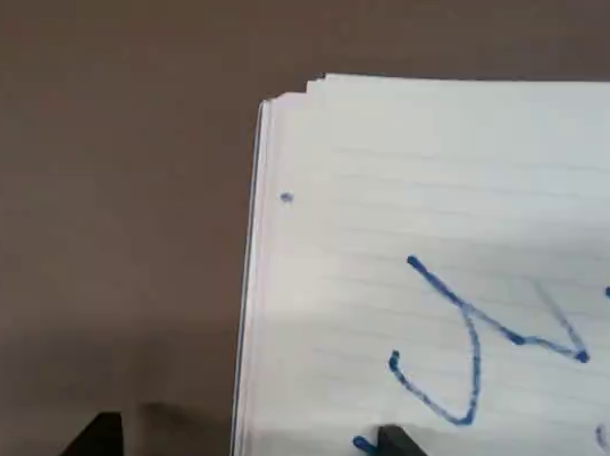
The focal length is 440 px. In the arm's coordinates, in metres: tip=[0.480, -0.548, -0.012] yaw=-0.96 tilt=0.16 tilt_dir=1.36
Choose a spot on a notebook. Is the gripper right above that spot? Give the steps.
Notebook: pixel (441, 288)
Going straight down, the gripper lands at: (254, 421)
Offset right in the picture ≈ 0.061 m
Offset up in the picture ≈ 0.047 m
Picture right, in the arm's axes = (cos(yaw), sin(yaw)) = (cos(-0.96), sin(-0.96)) = (0.574, -0.819)
Picture up, in the arm's axes = (-sin(yaw), cos(yaw)) = (0.819, 0.574)
Move = offset right * picture right + offset up * picture up = 0.061 * (0.574, -0.819) + 0.047 * (0.819, 0.574) = (0.074, -0.023) m
Target = tip + move = (0.480, -0.548) + (0.074, -0.023) = (0.554, -0.571) m
Length of the move = sqrt(0.074^2 + (-0.023)^2) = 0.077 m
Lined up (within 0.02 m)? 0.077 >= 0.02, so no
